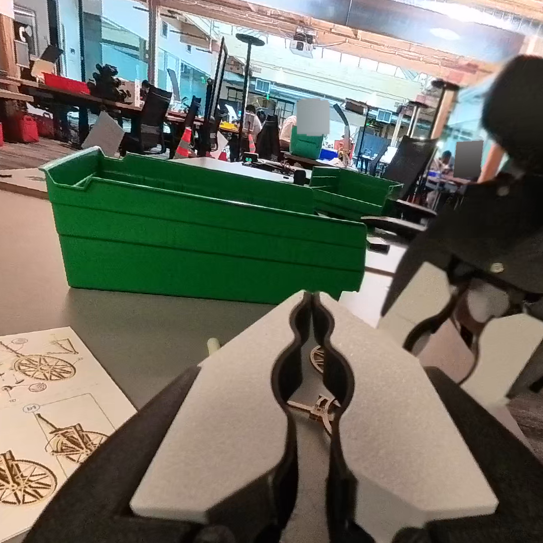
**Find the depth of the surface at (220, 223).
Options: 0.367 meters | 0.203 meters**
0.367 meters

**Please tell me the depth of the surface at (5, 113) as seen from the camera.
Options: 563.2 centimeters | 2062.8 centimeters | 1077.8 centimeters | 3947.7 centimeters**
563.2 centimeters

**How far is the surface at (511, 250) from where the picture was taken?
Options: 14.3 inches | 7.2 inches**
7.2 inches

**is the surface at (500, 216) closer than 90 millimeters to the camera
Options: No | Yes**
No

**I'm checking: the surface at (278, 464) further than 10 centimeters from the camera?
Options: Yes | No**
No

